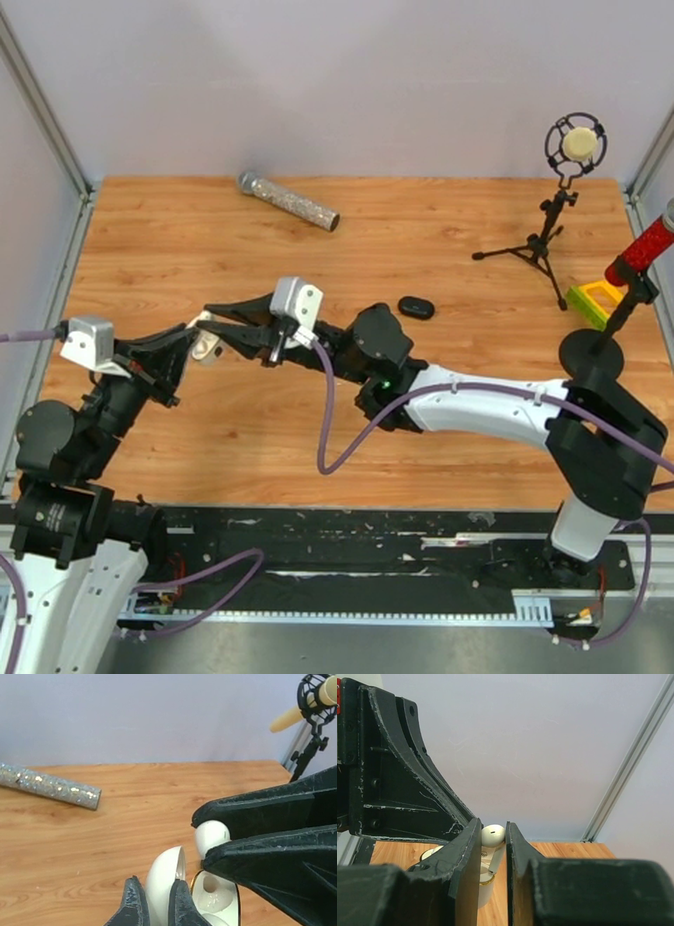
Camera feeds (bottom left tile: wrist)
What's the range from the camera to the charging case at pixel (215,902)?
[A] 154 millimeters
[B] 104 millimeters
A
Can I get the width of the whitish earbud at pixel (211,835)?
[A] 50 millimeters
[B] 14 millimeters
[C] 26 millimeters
B
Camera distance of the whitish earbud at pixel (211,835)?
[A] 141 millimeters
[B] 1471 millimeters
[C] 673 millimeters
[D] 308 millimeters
A
